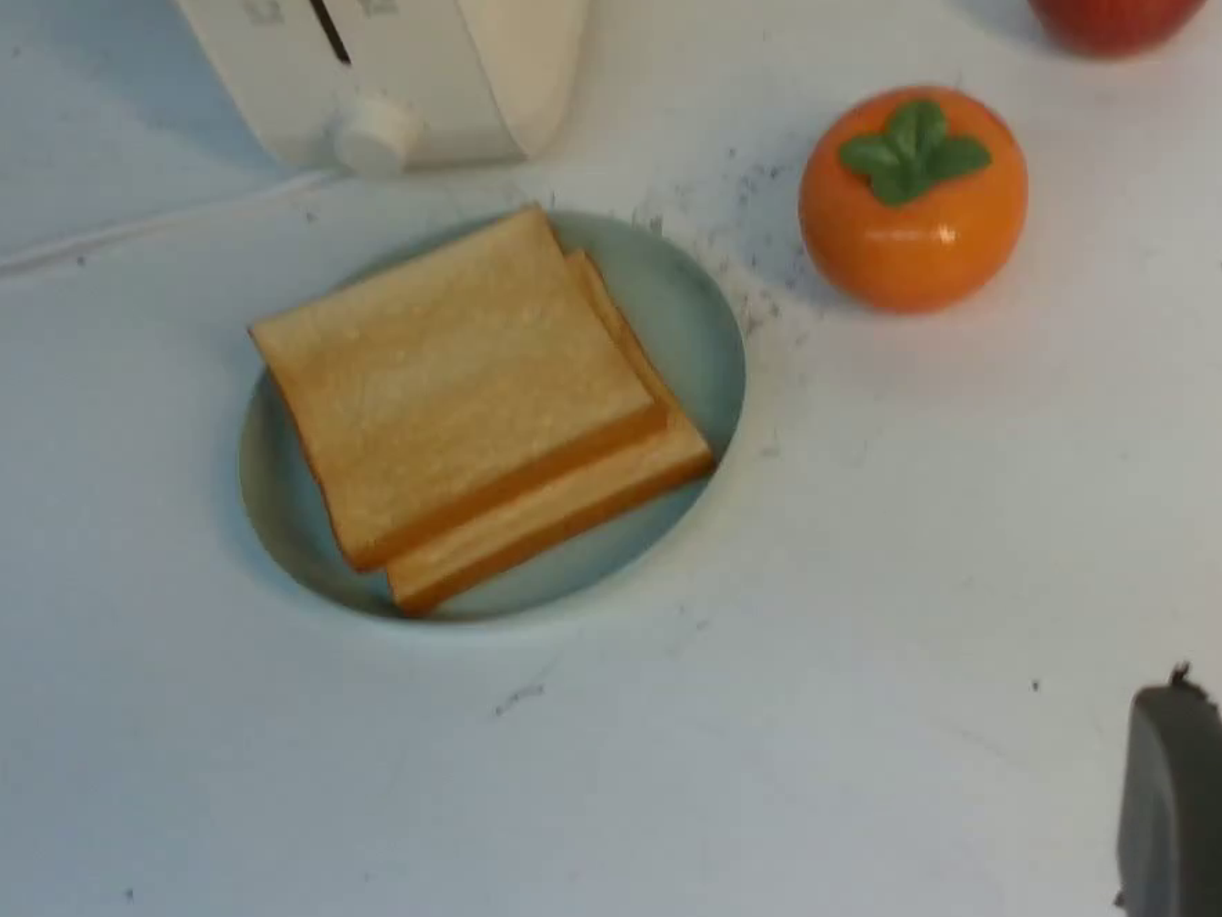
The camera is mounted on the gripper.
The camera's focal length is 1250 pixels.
<question>To put the mint-green plate near (664, 289) where the slice is, should it go right or left in the photo?
A: left
B: right</question>
<answer>A: left</answer>
<question>For grasp planning: is the width of the slice more than 50 millimetres?
A: Yes
B: No</question>
<answer>A: Yes</answer>
